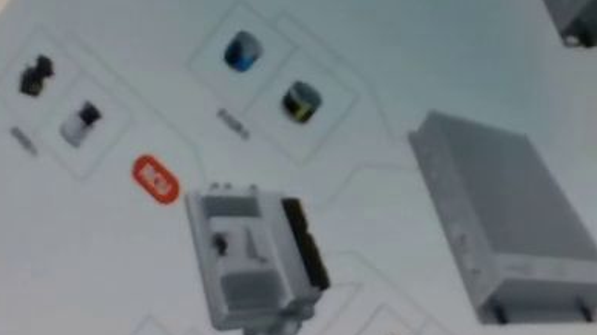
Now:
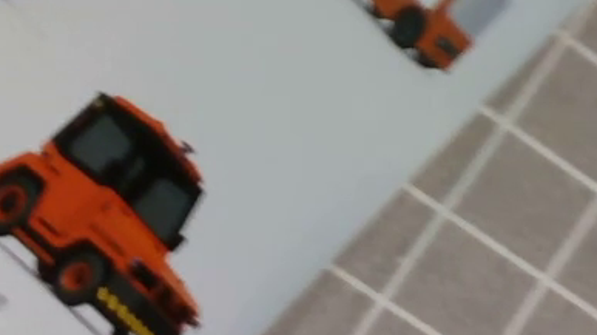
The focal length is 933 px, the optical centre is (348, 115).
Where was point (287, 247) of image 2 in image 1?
out of view
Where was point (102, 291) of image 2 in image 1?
out of view
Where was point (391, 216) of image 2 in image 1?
out of view
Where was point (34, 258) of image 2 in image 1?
out of view
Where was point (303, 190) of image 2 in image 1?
out of view
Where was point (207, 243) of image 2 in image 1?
out of view
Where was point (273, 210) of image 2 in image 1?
out of view
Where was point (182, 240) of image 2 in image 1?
out of view
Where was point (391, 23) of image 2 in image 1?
out of view
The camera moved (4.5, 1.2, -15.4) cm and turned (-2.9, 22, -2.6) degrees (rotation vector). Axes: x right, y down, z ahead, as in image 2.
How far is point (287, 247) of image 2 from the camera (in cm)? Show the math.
Same point in image 1: out of view, so can't triangulate
Depth ≈ 34.1 cm
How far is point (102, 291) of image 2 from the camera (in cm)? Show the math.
Same point in image 1: out of view, so can't triangulate
Depth ≈ 33.0 cm
